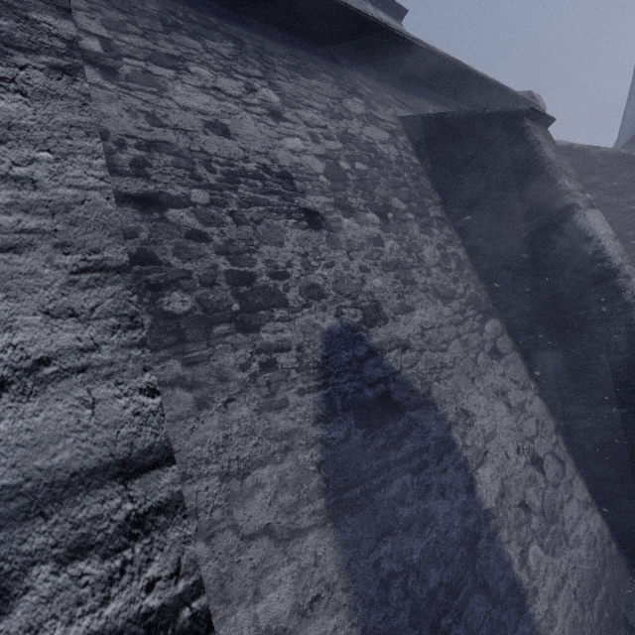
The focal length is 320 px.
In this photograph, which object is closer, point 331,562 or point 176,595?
point 176,595

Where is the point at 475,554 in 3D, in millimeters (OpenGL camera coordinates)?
(1099, -1643, -2205)

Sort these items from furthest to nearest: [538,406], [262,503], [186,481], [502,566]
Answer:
1. [538,406]
2. [502,566]
3. [262,503]
4. [186,481]

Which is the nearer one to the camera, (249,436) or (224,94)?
(249,436)

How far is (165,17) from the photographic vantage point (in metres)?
2.70

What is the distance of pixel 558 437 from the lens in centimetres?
327

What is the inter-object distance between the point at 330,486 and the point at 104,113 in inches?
108

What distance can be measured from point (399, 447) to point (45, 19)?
2618 mm

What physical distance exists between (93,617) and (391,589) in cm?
187

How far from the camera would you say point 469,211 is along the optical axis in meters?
3.74

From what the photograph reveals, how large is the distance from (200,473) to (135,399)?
1.10m

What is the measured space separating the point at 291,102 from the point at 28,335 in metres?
3.35

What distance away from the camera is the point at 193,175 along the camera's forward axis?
2229 mm

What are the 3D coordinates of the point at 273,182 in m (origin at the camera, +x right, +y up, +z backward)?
(-0.36, 1.11, -2.60)

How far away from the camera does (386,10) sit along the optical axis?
11922 mm

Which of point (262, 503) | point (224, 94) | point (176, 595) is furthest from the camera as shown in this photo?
point (224, 94)

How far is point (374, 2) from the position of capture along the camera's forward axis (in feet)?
37.8

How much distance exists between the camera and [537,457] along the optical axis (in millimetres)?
2965

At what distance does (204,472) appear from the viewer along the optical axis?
1.58 meters

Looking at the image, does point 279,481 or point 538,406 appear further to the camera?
point 538,406

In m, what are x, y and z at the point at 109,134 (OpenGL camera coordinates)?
(-1.32, 1.16, -2.02)

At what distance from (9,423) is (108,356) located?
182mm

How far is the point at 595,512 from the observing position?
310 cm
